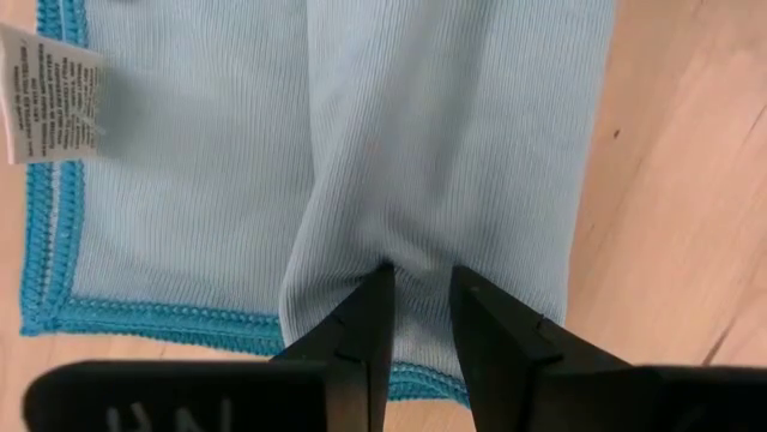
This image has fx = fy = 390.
To line the gripper up with the brighter turquoise stitched hem at (230, 330), it needs to move 2 inches to the left.
Measured left/right from the fingertips, the white label sits 4 inches to the left.
The estimated depth of the blue towel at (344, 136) from the camera is 4 inches.
In the gripper's own frame, the white label's up/down displacement from the approach line is 2 inches up.
